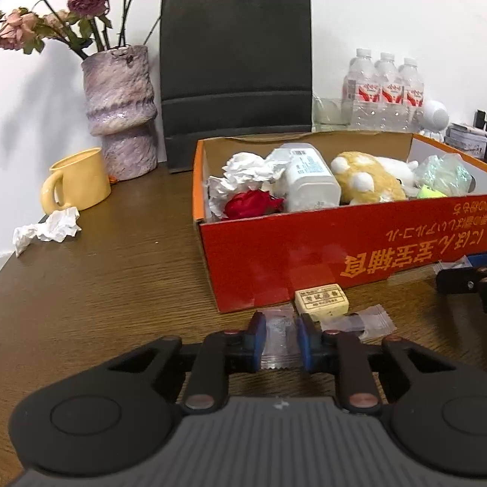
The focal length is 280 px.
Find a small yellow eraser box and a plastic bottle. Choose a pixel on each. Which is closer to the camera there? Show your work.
Small yellow eraser box: at (322, 301), depth ≈ 17.8 cm
Plastic bottle: at (393, 85), depth ≈ 49.6 cm
Compare the depths: 17.8 < 49.6
Answer: small yellow eraser box
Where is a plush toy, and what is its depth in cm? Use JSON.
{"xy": [363, 181], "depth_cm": 25.3}
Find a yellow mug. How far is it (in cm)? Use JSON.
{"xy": [78, 180], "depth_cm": 32.0}
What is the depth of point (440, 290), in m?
0.188
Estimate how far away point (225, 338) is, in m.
0.098
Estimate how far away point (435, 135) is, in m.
0.581
